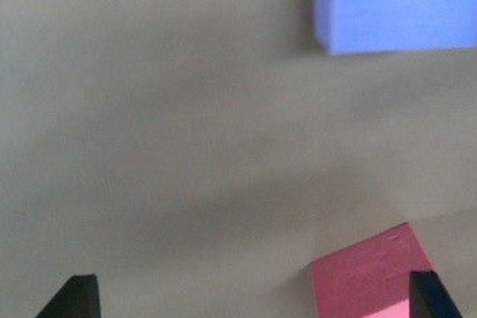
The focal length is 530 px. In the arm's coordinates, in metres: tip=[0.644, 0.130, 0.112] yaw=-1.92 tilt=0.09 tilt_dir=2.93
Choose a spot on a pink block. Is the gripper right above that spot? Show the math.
Pink block: at (360, 281)
Going straight down, the gripper lands at: (264, 158)
Offset right in the image ≈ 0.047 m
Offset up in the image ≈ -0.054 m
Image right, in the arm's axes = (cos(yaw), sin(yaw)) = (cos(-1.92), sin(-1.92)) = (-0.342, -0.940)
Image up, in the arm's axes = (-sin(yaw), cos(yaw)) = (0.940, -0.342)
Move = offset right × image right + offset up × image up = 0.047 × (-0.342, -0.940) + (-0.054) × (0.940, -0.342) = (-0.067, -0.026) m
Goal = tip + move = (0.644, 0.130) + (-0.067, -0.026) = (0.577, 0.104) m
Distance to move = √((-0.067)² + (-0.026)²) = 0.072 m
Lined up (within 0.02 m)? 0.072 ≥ 0.02, so no
